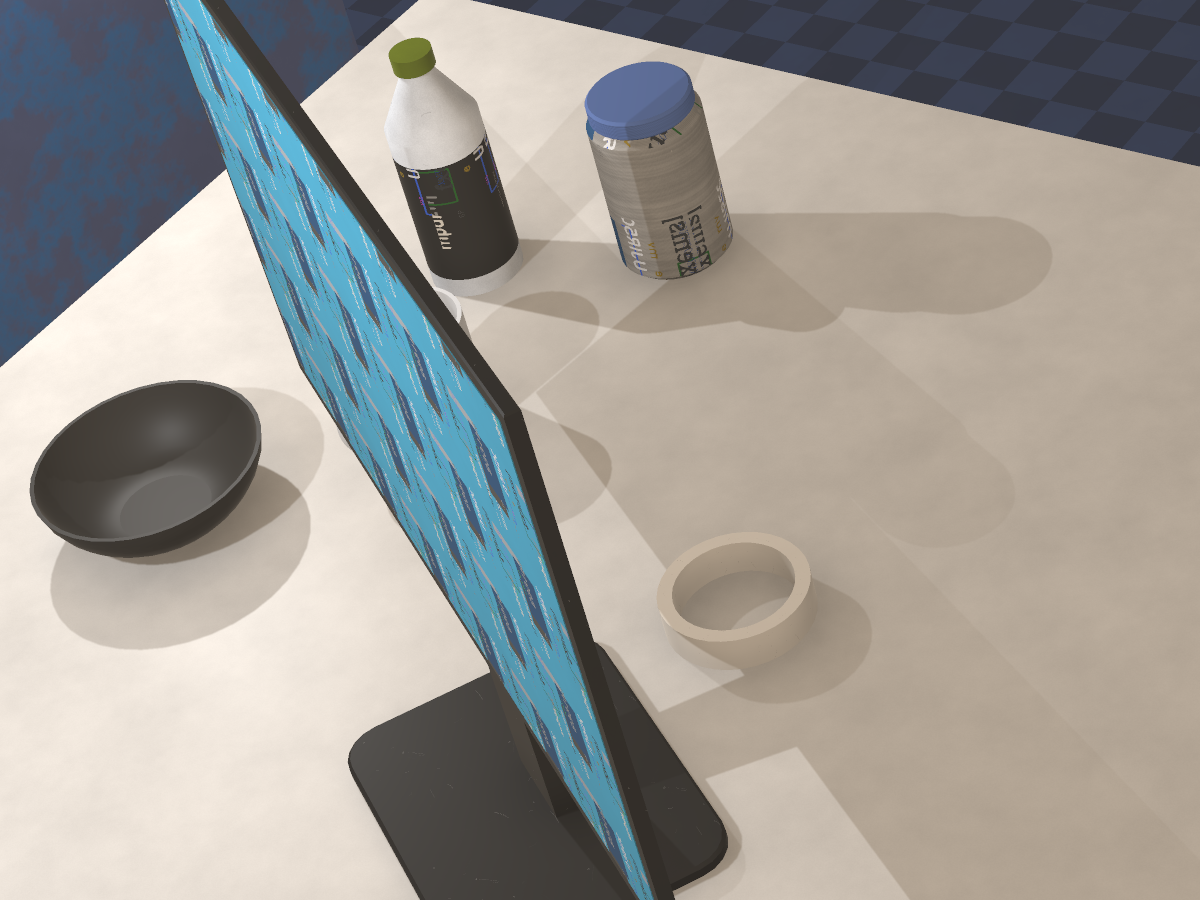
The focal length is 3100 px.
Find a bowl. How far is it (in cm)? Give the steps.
Location: (148, 468)
Edges: (45, 522), (257, 416)
Size in pixels = sqrt((257 - 45)^2 + (522 - 416)^2) = 237 px
True size ≈ 15.7 cm
Distance = focal length * true size / size in pixels = 3100 * 15.7 / 237 = 205.4 cm
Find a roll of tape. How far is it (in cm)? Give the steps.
Location: (749, 638)
Edges: (662, 619), (813, 582)
Size in pixels = sqrt((813 - 662)^2 + (619 - 582)^2) = 155 px
True size ≈ 9.4 cm
Distance = focal length * true size / size in pixels = 3100 * 9.4 / 155 = 188.0 cm
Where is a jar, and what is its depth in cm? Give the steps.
Location: (658, 170)
Edges: (630, 64), (684, 276)
Size in pixels = sqrt((684 - 630)^2 + (276 - 64)^2) = 219 px
True size ≈ 15.1 cm
Distance = focal length * true size / size in pixels = 3100 * 15.1 / 219 = 213.7 cm
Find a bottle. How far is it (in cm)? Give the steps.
Location: (449, 176)
Edges: (406, 40), (486, 292)
Size in pixels = sqrt((486 - 406)^2 + (292 - 40)^2) = 264 px
True size ≈ 19.4 cm
Distance = focal length * true size / size in pixels = 3100 * 19.4 / 264 = 227.8 cm
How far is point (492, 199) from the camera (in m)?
2.162
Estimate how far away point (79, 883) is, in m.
1.843
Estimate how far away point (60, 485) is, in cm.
209.3
